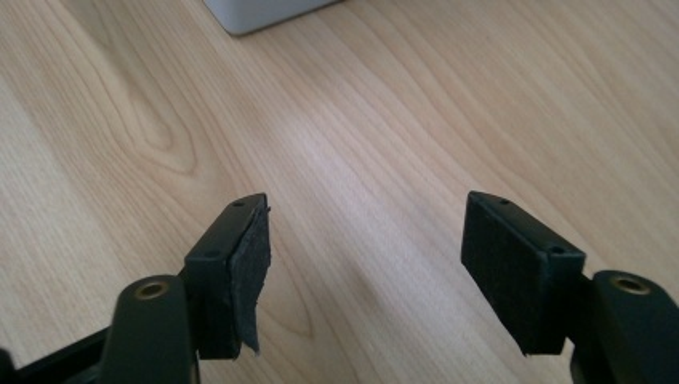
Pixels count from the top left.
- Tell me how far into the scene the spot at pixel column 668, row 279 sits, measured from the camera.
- It's about 17.0 cm away.
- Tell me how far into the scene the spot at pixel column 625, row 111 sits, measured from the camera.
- It's about 20.7 cm away.
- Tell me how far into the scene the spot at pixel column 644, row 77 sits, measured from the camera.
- It's about 22.3 cm away.
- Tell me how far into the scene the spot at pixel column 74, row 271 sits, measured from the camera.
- It's about 11.5 cm away.
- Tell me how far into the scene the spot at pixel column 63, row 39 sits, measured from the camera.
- It's about 14.3 cm away.
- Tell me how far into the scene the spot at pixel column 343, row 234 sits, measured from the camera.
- It's about 14.0 cm away.
